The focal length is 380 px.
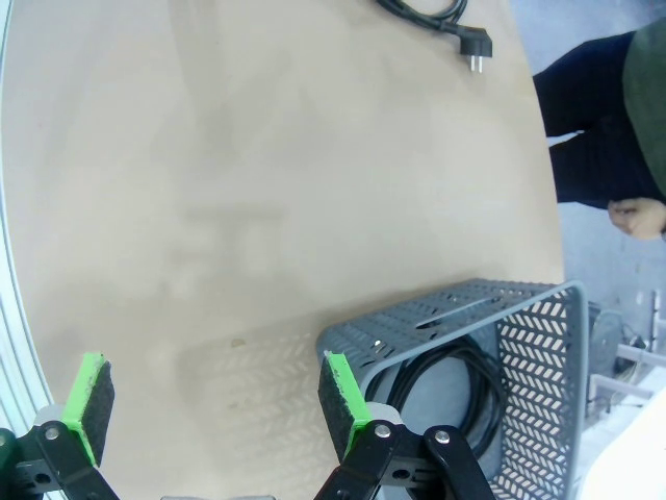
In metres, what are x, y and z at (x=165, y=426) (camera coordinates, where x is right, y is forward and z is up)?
(-0.151, 0.297, -0.153)

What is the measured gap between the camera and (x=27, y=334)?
0.255 m

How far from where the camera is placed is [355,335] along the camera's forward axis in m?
0.291

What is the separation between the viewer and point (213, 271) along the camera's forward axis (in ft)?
0.991

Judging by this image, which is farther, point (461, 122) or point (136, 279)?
point (461, 122)

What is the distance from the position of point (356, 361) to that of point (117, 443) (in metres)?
0.244

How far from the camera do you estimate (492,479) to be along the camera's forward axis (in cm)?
40.8

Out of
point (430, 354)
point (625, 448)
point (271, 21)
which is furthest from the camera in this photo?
point (625, 448)

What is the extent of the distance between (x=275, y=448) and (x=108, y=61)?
1.271 feet

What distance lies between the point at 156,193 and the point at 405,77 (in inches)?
9.98

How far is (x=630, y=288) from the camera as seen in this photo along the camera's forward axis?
157.7 centimetres

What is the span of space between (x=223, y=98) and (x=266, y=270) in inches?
5.98

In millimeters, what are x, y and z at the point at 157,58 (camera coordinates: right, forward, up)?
(-153, 274, 173)

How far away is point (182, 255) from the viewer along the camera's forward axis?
294 millimetres

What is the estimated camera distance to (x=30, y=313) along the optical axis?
25.6cm

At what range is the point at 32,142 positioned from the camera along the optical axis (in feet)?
0.811

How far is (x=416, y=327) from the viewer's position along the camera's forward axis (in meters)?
0.276

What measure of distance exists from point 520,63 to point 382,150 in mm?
233

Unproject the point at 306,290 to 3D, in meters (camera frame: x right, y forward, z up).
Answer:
(-0.023, 0.325, -0.028)

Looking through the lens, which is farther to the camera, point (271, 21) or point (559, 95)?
point (559, 95)

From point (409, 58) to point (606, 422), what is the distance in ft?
5.801

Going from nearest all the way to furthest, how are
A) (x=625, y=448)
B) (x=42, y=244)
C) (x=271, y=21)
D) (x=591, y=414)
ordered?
(x=42, y=244)
(x=271, y=21)
(x=625, y=448)
(x=591, y=414)

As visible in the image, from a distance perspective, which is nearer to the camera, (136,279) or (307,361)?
(136,279)
